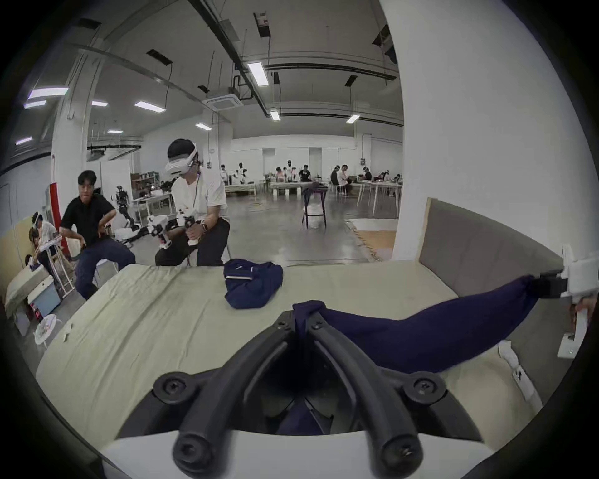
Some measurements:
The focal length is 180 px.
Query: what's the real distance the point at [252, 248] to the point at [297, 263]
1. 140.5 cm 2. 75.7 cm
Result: 2
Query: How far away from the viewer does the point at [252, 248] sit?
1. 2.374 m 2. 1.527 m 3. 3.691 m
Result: 1
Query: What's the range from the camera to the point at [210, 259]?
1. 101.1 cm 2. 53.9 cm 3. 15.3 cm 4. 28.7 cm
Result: 1
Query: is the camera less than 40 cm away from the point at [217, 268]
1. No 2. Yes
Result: 1
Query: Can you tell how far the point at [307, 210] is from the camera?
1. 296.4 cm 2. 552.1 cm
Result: 1
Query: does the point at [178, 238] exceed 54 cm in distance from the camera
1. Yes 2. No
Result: 1
